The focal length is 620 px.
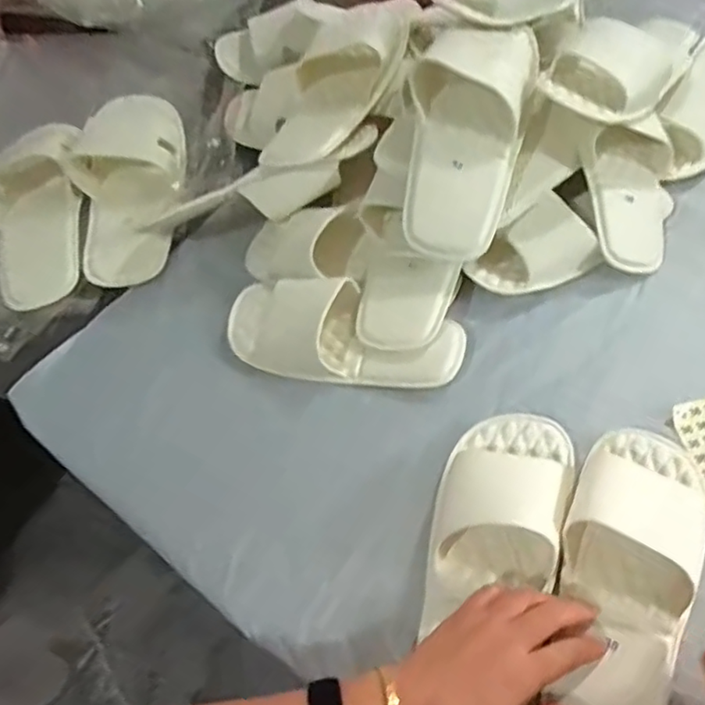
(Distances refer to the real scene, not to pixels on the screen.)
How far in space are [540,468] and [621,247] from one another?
25.1 cm

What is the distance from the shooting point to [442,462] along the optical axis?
0.528 m

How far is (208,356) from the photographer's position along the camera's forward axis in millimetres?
675

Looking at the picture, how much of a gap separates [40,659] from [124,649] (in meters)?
0.154

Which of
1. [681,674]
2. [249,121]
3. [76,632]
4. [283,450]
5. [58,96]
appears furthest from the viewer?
[76,632]

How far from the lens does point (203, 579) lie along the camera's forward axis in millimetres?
530

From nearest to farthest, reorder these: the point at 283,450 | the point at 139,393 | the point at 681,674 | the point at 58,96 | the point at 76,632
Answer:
the point at 681,674, the point at 283,450, the point at 139,393, the point at 58,96, the point at 76,632

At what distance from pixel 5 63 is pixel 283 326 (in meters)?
0.622

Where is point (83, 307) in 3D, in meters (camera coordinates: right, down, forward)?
(-0.283, -0.045, 0.739)

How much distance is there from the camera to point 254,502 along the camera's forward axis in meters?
0.567

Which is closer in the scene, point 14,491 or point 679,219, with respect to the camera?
point 679,219

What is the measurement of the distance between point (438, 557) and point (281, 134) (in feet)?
1.602

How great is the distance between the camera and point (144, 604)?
3.980ft

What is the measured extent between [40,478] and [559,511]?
117.4 cm

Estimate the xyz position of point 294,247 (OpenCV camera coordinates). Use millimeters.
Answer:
(-51, -103, 653)

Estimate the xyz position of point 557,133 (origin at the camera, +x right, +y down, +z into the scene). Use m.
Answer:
(0.216, -0.225, 0.639)

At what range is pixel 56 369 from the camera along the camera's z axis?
2.326 ft

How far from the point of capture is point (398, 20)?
73.4 cm

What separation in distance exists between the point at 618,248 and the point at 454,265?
162 millimetres

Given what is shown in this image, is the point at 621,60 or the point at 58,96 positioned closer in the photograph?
the point at 621,60

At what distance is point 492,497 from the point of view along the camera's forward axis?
46.4 cm

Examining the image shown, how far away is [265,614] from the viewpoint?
0.490 m

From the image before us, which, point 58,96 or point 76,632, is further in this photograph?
point 76,632
